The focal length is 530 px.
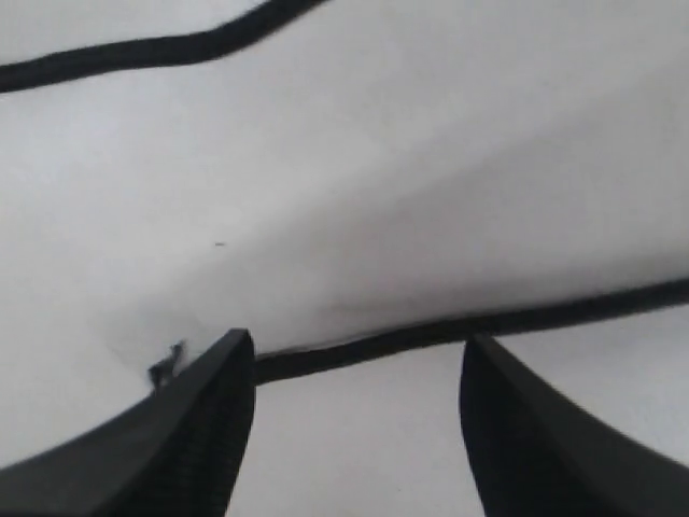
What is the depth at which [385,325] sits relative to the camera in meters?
0.162

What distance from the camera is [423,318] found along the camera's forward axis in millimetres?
160

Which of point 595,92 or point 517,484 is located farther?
point 595,92

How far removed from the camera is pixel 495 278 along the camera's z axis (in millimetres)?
152

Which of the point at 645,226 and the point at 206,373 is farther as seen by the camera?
the point at 645,226

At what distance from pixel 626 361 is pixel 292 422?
107mm

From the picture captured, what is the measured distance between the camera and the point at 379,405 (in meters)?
0.175

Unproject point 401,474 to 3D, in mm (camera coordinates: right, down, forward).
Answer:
(20, 83, 187)

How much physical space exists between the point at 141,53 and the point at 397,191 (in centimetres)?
7.4

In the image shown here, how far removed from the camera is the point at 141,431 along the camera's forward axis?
7.4cm

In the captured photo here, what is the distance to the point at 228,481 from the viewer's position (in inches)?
4.02

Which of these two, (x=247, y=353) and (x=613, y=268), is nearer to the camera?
(x=247, y=353)

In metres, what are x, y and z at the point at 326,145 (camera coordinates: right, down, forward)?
(-0.004, -0.024, 0.140)

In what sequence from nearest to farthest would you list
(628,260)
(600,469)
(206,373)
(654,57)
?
(600,469) → (206,373) → (654,57) → (628,260)

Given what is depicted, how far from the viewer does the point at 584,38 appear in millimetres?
125

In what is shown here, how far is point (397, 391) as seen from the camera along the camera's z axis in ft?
0.566

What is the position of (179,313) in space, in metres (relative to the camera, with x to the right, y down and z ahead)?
(-0.051, 0.024, 0.165)

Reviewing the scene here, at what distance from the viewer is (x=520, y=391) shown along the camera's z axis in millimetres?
90

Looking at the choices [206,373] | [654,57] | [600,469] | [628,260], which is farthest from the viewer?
[628,260]

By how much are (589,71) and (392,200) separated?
0.186ft

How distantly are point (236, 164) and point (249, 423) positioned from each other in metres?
0.067

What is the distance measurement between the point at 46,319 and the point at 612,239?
17.0 cm

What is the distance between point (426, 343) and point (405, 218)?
0.138 ft
